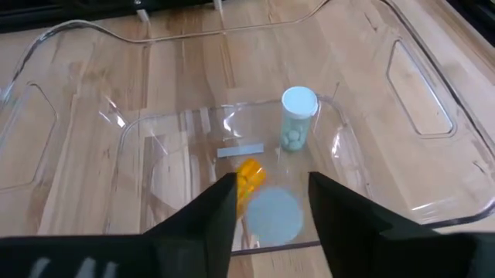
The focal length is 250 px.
Input: Would moving the gripper 60 mm in its pointing direction leave it still before the white cap seen at (299,99)? True or false?
Output: true
Input: Would lining up on the white cap seen at (299,99) mean heading right? True or false?
Output: true
Input: In the eye-in-hand camera, how far vertically is the white cap seen at (299,99) from the gripper's approach line (mm)? No need to be exact. Use a full sentence.
Output: On the wrist cam picture, the white cap seen at (299,99) is away from where the fingers aim, vertically, by 20 mm up.
